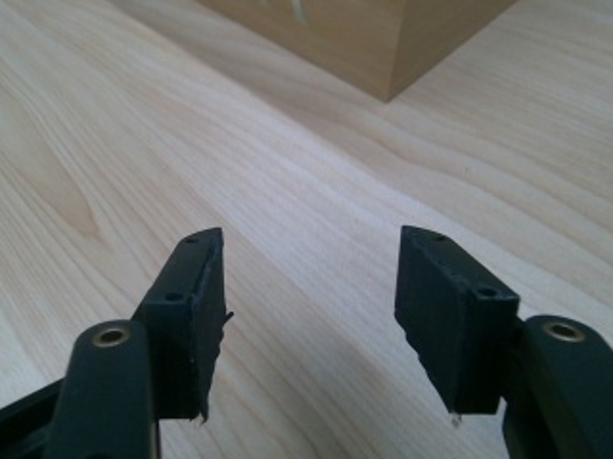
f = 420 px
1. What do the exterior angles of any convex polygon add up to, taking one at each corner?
They always add up to 360 degrees.
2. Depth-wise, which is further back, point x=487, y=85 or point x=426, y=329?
point x=487, y=85
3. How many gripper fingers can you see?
Two
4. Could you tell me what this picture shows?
An open gripper is held over a pale wood-grain surface, with the corner of a brown box-like object at the top.
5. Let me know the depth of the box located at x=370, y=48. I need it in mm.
about 174 millimeters
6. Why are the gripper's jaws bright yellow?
They aren't yellow; they're black.
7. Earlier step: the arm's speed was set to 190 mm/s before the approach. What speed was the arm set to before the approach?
190 mm/s
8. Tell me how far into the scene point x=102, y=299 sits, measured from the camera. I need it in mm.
about 135 millimeters
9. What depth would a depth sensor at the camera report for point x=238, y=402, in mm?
about 118 millimeters
